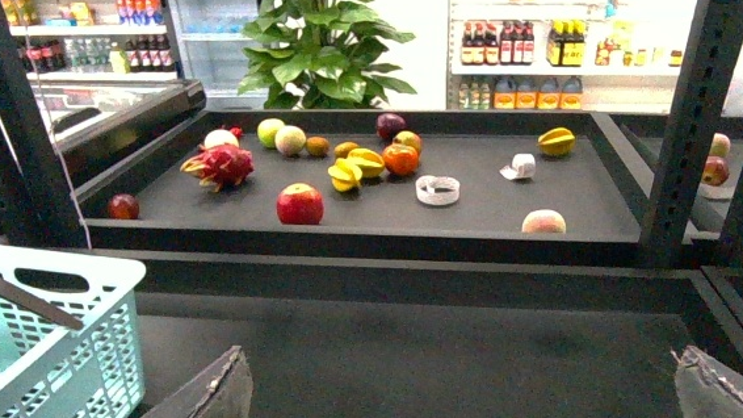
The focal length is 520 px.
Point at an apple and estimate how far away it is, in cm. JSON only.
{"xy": [298, 201], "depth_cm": 105.7}
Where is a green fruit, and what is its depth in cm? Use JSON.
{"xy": [269, 126], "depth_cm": 147.8}
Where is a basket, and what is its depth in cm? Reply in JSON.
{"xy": [64, 387], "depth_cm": 52.9}
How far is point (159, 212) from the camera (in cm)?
115.6
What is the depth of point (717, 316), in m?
0.712
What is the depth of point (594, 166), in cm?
130.4
